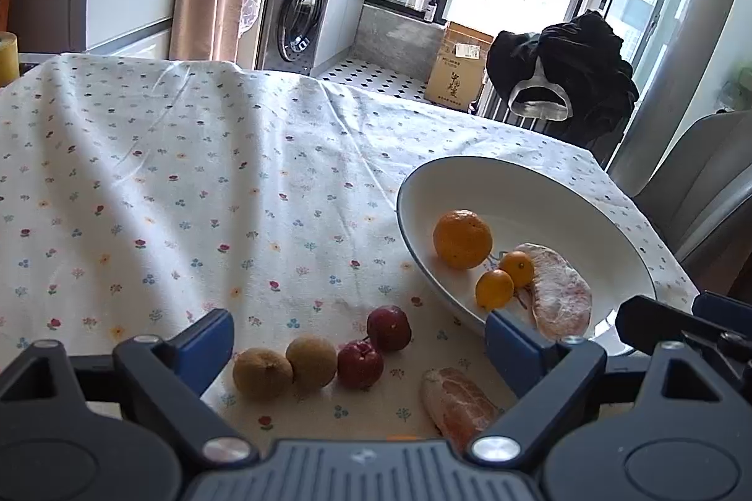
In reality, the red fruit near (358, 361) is 2.3cm wide.
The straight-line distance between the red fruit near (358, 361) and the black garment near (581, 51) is 116.3cm.
